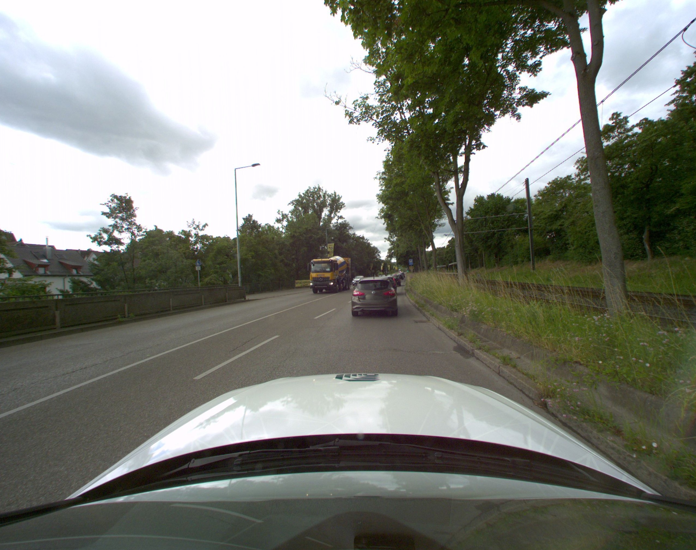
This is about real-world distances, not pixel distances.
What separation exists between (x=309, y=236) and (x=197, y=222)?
704 inches

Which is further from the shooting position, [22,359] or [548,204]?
[548,204]

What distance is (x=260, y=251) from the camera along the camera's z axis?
3305 centimetres

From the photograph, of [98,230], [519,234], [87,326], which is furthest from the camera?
[519,234]

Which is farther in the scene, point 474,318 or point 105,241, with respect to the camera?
point 105,241

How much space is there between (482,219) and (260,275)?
116 feet

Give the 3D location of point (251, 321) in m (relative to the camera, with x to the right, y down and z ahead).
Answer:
(-3.41, 1.61, 9.46)

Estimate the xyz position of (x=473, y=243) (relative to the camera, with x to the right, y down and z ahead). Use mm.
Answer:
(26283, -6500, 54722)

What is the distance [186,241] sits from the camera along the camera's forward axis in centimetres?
3110

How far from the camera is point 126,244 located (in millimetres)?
19887

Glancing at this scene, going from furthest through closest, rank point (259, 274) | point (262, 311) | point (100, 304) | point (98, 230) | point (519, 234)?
point (519, 234) → point (259, 274) → point (98, 230) → point (262, 311) → point (100, 304)

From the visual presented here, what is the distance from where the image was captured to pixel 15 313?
7.11 m

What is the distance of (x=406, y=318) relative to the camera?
939 centimetres

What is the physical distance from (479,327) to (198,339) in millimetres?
6809

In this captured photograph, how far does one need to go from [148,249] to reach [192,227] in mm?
4801

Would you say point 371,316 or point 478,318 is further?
point 371,316

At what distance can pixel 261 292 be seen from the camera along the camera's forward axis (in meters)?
30.7

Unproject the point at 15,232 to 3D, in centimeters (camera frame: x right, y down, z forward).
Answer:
(-1637, -204, 1332)

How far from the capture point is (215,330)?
8071mm

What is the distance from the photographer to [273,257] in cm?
3726

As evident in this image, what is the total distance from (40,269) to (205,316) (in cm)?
4748

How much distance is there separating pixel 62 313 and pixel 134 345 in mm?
4010

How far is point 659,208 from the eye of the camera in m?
15.3
